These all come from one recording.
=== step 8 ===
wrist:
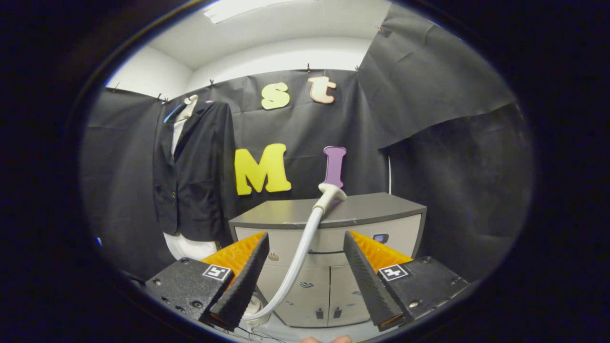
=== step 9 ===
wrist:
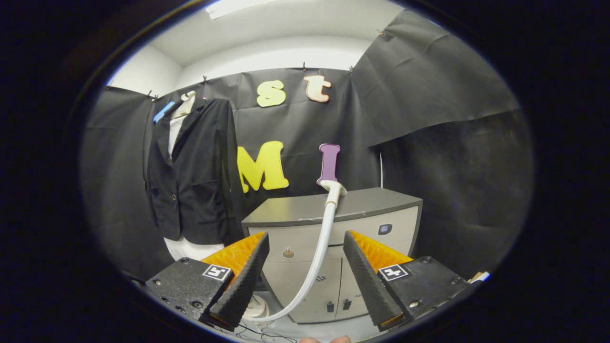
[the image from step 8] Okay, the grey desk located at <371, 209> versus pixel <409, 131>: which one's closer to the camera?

The grey desk located at <371, 209>

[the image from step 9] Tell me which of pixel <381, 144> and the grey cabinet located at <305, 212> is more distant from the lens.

Pixel <381, 144>

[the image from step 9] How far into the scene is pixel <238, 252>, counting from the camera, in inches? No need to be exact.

4 in

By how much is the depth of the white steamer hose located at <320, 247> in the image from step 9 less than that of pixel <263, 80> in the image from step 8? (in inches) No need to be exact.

23 in

